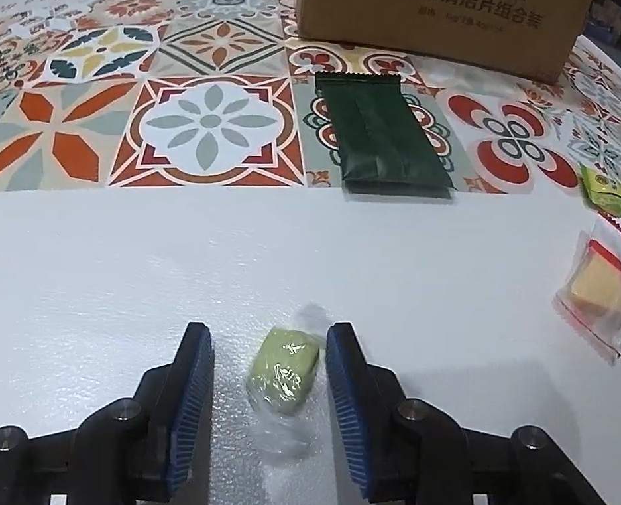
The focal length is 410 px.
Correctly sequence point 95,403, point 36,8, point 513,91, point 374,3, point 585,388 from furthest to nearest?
1. point 36,8
2. point 513,91
3. point 374,3
4. point 585,388
5. point 95,403

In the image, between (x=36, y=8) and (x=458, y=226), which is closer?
(x=458, y=226)

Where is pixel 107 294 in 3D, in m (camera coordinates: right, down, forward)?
(-0.073, 0.016, 0.134)

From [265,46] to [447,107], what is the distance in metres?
0.130

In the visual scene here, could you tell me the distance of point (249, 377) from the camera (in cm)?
12.4

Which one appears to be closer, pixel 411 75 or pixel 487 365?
pixel 487 365

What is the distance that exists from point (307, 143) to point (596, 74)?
0.395 meters

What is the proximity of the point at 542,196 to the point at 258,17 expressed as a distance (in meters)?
0.252

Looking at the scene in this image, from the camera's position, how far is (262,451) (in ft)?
0.364

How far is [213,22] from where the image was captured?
27.9 centimetres

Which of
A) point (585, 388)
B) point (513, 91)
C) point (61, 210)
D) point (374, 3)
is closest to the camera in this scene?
point (585, 388)

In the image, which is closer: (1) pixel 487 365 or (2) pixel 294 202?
(1) pixel 487 365

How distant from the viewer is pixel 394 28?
256mm

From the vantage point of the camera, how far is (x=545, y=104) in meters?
0.266

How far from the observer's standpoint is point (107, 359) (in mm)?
120

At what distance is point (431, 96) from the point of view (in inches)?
9.45

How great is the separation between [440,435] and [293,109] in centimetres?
18.3

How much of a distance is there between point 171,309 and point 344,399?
0.230ft

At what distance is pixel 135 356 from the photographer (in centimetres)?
12.2

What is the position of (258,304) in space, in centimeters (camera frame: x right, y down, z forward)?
(-1.8, 1.8, 14.0)

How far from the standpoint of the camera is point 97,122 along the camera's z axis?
0.190 meters

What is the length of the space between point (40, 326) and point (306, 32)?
24.8cm

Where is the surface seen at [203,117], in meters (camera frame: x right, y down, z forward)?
(-0.055, -0.070, 0.199)
